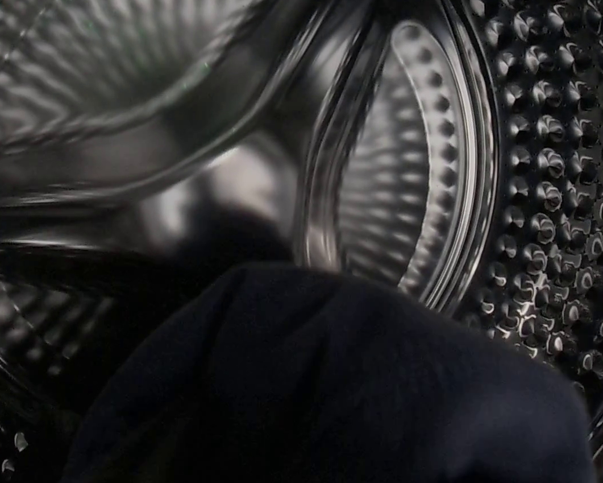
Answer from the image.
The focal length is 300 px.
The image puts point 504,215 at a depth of 0.255 metres.
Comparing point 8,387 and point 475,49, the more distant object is point 475,49.
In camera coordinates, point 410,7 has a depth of 0.193 metres.
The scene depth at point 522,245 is 0.243 metres.
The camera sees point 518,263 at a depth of 0.246 metres.
